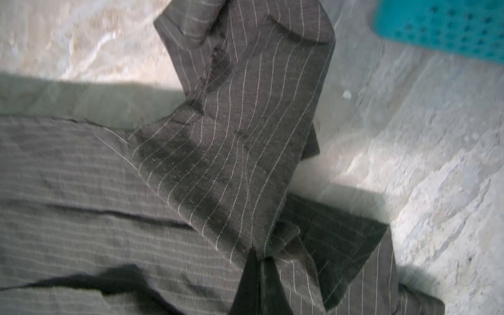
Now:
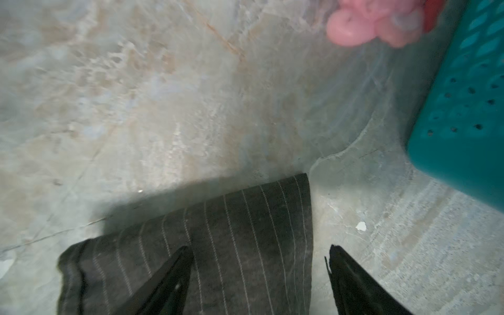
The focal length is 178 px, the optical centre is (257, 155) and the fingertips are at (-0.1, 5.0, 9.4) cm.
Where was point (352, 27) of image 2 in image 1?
out of view
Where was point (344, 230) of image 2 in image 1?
[333, 99]
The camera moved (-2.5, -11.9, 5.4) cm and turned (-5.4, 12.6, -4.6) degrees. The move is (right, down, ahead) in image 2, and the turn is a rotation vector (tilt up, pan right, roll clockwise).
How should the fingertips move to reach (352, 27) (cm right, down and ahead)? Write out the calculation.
Same point in image 1: out of view, so can't triangulate
Depth ~ 9.1 cm
Right of the camera ~ 4.9 cm
Down from the camera ~ -6.2 cm
From the fingertips = (right, down, depth) - fingertips = (4.9, -6.2, 9.1) - (-0.1, 5.0, 9.4) = (5.0, -11.2, -0.3) cm
Is that point where the fingertips would close? no
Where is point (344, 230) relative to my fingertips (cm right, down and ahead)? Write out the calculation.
Same point in image 1: (333, 99)
Lens distortion: small
Without the rotation = (333, 99) rotated by (5.4, -12.6, 4.6) degrees = (296, 89)
Shift in y = 89 - 230 = -141 px
Pixels from centre = 89 - 155 = -66 px
Depth = (focal length * move down - pixels from centre * move ahead) / shift = (178 * (-11.9) - (-66) * 5.4) / (-141) = (-2118.2 - (-356.4)) / (-141) = -1761.8 / (-141) = 12.5 cm
Right of the camera ~ 6.1 cm
Down from the camera ~ 5.0 cm
From the fingertips = (right, down, depth) - fingertips = (6.1, 5.0, 12.5) - (-0.1, 5.0, 9.4) = (6.2, 0.0, 3.1) cm
Is that point where the fingertips would close? no
